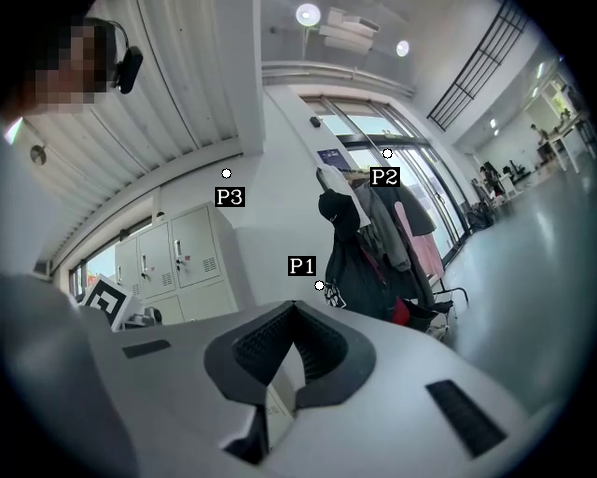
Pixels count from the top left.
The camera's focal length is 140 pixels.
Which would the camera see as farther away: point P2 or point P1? point P2
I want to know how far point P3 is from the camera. ~1.36 m
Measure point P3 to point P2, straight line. ~2.86 m
